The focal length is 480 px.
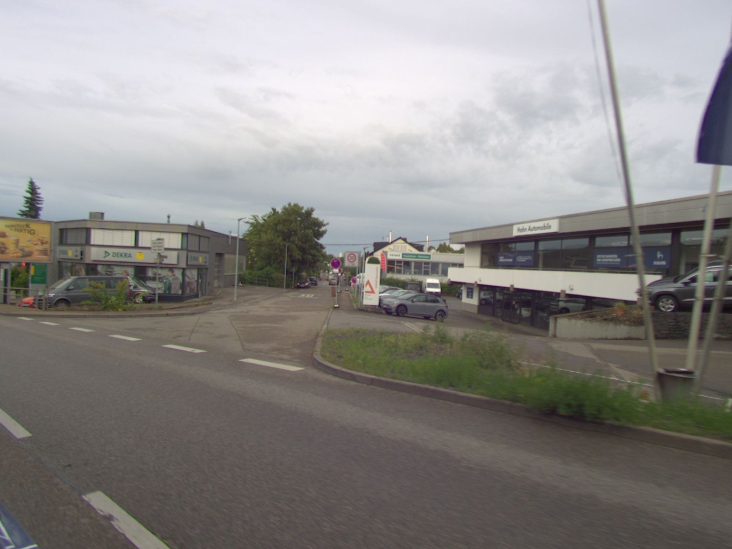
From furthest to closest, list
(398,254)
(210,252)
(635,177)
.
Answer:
(398,254) → (210,252) → (635,177)

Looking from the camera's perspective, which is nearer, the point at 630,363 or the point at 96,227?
the point at 630,363

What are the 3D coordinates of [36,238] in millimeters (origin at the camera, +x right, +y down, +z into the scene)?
(-21799, -2304, 31561)

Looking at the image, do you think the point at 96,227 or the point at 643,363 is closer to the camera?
the point at 643,363

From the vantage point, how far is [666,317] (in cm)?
1728

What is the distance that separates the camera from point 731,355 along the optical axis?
42.6 feet

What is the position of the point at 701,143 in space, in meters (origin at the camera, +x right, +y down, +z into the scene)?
(3.51, -1.33, 4.98)

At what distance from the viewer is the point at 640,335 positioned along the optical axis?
18.4 m

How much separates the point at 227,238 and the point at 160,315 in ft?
111

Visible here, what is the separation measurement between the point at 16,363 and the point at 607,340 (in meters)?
16.7

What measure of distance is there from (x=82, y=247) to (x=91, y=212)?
7.28 metres

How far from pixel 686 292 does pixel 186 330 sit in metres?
16.9

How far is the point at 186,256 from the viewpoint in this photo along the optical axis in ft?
130

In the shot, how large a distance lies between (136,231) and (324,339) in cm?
3455

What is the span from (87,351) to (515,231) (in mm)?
29528

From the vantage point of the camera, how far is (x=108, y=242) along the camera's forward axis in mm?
39244

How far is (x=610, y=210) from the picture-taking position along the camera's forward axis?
80.5 feet

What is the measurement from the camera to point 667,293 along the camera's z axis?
57.6 ft

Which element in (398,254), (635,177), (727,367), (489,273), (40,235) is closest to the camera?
(635,177)

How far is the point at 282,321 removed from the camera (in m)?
17.7

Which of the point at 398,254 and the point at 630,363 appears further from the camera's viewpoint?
the point at 398,254

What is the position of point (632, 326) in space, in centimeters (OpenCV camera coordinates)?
(1045, 198, 1865)

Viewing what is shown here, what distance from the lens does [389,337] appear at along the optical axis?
1157cm
